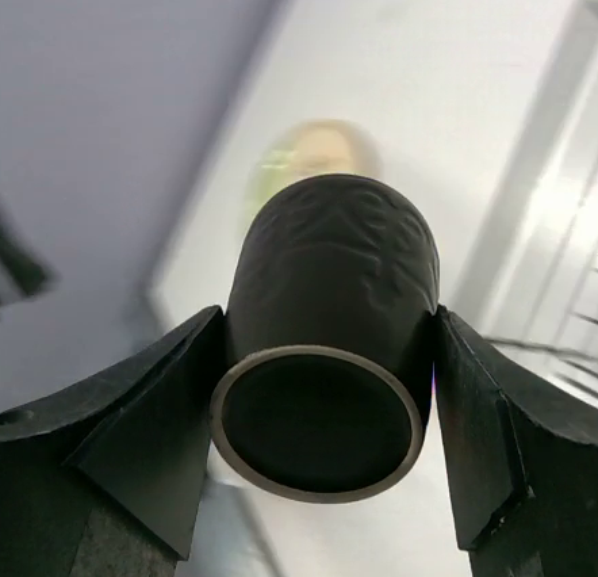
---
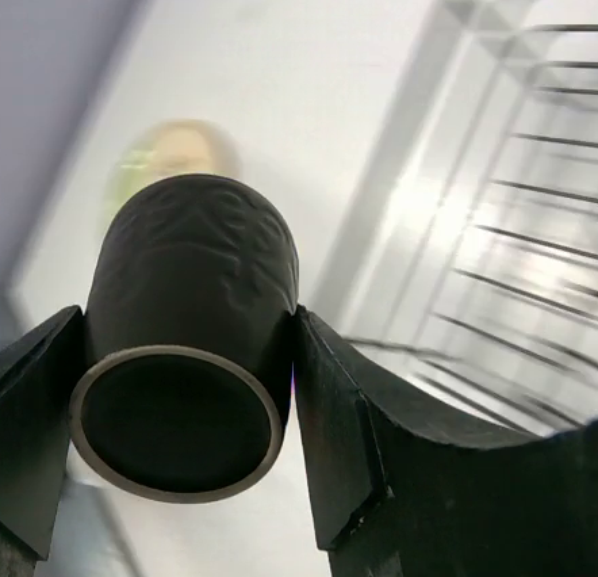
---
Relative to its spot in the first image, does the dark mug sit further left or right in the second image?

Left

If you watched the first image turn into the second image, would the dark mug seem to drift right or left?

Left

